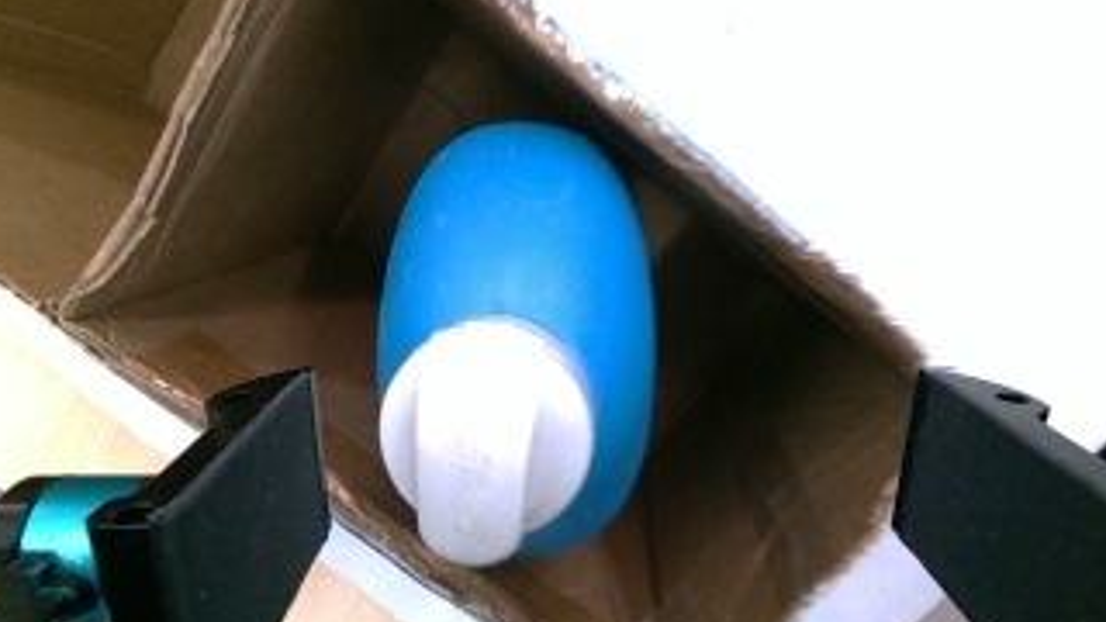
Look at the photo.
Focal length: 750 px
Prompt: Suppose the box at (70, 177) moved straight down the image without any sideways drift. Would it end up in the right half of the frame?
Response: no

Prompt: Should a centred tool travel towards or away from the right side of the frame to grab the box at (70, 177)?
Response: away from

